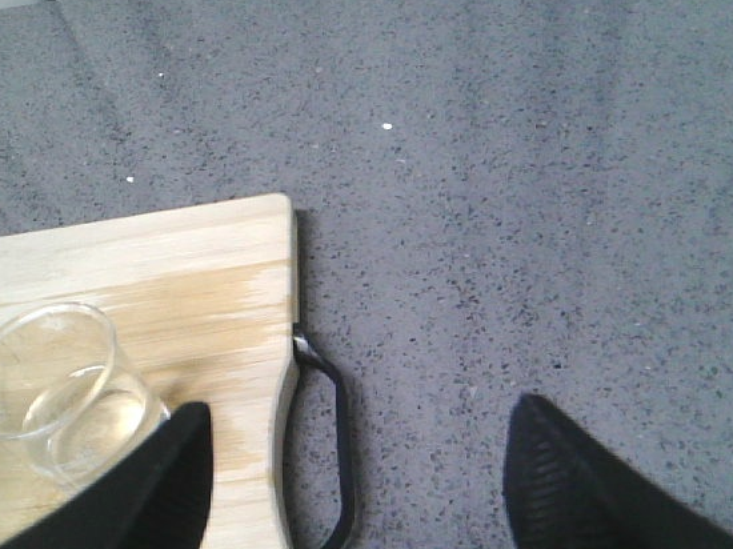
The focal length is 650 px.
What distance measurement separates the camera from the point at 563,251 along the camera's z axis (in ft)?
0.989

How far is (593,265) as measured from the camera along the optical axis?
0.962ft

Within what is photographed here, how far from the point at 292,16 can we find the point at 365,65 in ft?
0.318

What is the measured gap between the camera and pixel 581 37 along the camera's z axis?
0.413m

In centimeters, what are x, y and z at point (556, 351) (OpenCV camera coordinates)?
(7.8, 3.1, 26.8)

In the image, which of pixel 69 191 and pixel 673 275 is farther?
pixel 69 191

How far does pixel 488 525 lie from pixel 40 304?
0.720ft

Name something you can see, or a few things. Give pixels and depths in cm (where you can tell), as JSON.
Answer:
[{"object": "beaker", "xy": [51, 388]}, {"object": "black handle", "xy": [345, 456], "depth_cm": 23.8}]

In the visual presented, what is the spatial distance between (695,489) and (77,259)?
282 mm

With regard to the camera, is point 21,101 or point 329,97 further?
point 21,101

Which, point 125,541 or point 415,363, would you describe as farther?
point 415,363

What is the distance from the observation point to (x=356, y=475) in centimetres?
24.5

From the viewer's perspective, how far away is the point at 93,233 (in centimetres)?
33.0

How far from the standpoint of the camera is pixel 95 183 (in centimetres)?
38.8

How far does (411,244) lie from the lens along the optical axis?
0.318 m

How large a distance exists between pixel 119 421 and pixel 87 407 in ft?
0.139

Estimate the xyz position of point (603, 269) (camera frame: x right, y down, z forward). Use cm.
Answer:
(10.5, -0.2, 29.1)

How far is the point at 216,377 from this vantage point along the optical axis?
261 mm
